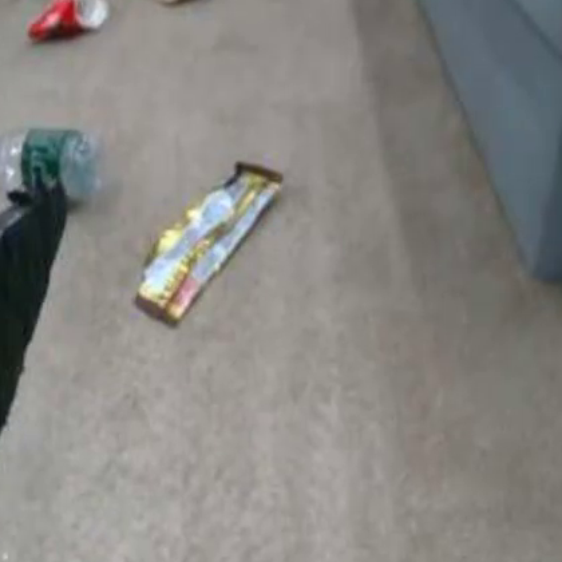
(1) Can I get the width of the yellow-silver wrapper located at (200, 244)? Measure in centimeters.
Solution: Best guess: 6.6 cm.
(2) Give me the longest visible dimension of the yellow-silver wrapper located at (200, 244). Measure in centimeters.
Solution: Around 20.3 cm long.
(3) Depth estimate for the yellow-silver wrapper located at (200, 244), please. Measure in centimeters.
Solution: Maybe 68.3 cm.
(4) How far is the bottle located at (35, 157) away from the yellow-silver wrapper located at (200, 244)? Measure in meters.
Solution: ~0.197 m
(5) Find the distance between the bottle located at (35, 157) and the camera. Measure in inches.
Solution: Estimated at 27.9 in.
